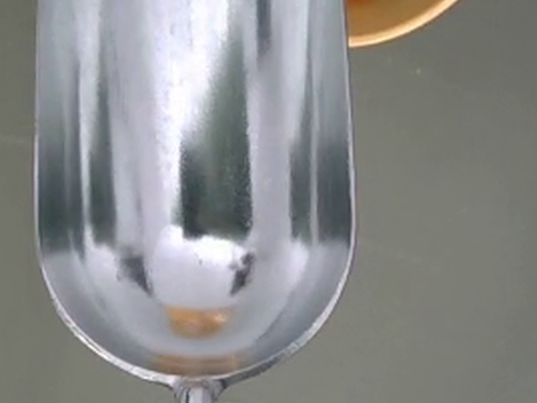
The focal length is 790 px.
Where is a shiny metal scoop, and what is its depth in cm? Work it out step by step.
Position in the image: (199, 231)
Edge pixels: (57, 306), (331, 306)
Size in the image = 331 − 57 = 274 px
True size ≈ 4.3 cm
Distance from the camera = focal length × true size / size in the image = 790 × 4.3 / 274 = 12.4 cm
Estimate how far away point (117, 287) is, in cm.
11.8
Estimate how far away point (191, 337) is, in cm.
11.9
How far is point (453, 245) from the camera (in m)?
0.263
